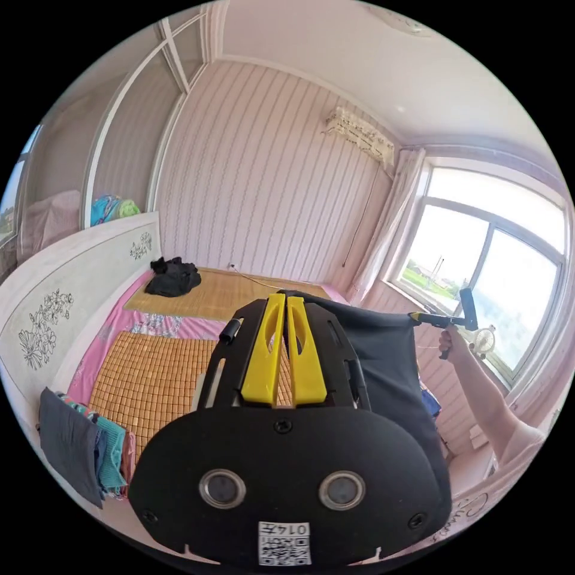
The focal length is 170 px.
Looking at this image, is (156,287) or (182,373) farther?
(156,287)

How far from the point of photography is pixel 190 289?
1.63 meters

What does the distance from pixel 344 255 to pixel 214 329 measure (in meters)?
2.63

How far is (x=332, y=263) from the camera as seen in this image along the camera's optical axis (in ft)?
10.04

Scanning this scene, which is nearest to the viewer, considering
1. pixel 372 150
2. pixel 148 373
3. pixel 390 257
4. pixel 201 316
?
pixel 148 373

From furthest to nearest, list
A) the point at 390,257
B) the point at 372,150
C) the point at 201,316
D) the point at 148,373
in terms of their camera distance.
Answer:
1. the point at 390,257
2. the point at 372,150
3. the point at 201,316
4. the point at 148,373

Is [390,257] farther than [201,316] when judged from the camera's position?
Yes

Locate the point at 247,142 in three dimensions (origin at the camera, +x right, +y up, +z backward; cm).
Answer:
(-52.5, 188.0, -158.4)

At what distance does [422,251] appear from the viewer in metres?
2.41

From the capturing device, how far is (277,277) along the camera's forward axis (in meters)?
2.72

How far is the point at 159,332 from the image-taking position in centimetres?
103.0

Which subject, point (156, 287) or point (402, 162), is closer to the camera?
point (156, 287)

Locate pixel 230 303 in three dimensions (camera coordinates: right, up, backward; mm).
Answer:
(-600, -118, -1648)

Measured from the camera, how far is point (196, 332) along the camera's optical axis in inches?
46.57

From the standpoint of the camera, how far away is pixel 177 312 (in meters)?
1.29

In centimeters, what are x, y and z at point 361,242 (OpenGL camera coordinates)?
(141.1, 96.6, -304.3)

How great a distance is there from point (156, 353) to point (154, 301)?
64.5 centimetres

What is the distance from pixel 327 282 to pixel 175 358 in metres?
2.83

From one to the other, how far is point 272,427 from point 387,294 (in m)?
3.37

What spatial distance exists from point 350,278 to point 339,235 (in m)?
0.93

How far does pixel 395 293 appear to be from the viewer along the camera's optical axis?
272.0cm

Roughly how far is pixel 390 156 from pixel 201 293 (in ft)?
12.16

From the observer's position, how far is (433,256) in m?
2.22
